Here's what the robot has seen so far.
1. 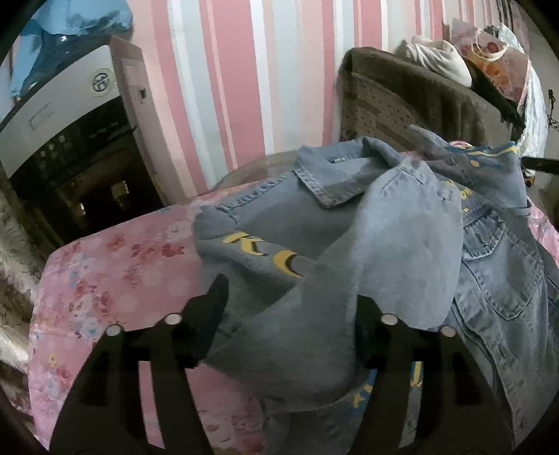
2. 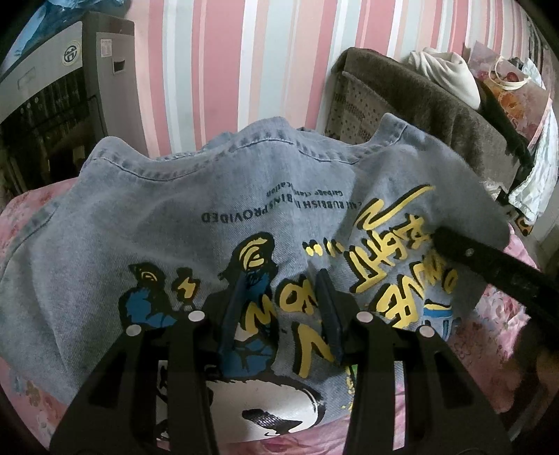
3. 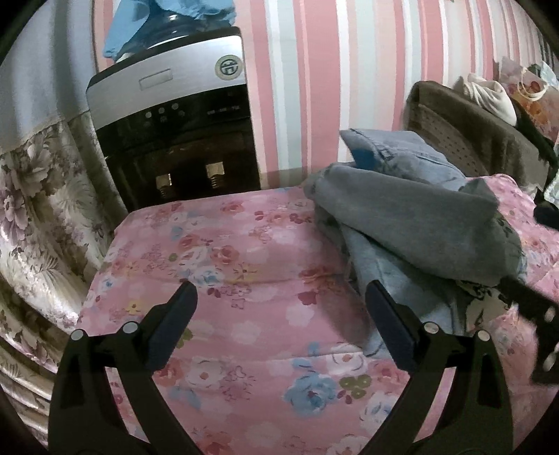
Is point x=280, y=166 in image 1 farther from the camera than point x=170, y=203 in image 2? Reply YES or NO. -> YES.
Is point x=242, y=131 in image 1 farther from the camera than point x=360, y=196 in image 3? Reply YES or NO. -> YES.
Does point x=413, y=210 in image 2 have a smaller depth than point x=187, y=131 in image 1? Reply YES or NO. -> YES.
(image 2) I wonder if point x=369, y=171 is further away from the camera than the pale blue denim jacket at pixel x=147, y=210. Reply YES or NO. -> YES.
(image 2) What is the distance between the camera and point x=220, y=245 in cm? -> 12.7 cm.
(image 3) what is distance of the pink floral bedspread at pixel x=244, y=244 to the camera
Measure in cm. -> 26.2 cm.
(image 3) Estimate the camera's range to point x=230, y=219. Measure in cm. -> 30.1 cm.
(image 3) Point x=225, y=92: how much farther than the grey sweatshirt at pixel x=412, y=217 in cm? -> 20.5 cm.
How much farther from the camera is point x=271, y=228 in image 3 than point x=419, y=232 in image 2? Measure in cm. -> 14.1 cm.
